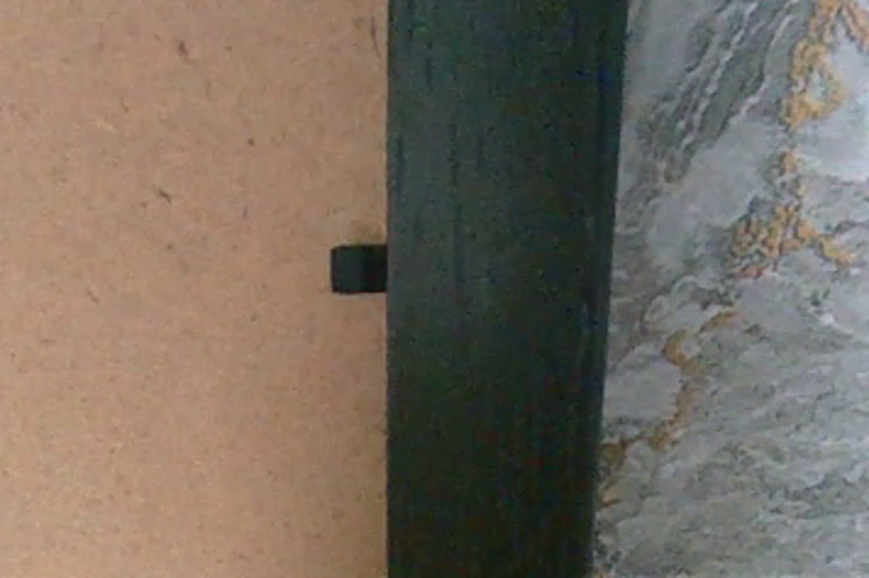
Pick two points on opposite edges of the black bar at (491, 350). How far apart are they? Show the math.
Physical span ≈ 1.9 cm
Edges: (389, 348), (604, 354)
Span in pixels = √((604 − 389)² + (354 − 348)²) = 215 px
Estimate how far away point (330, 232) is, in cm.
10.9
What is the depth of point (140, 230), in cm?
11.3
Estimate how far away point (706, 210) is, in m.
0.097
